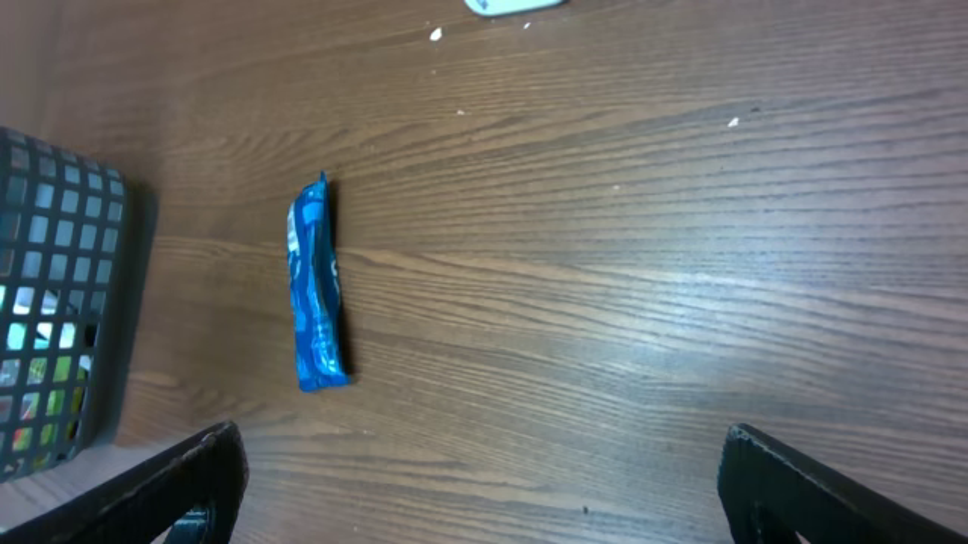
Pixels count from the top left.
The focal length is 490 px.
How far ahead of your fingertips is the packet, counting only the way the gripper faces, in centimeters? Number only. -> 31.4
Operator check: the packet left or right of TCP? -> left
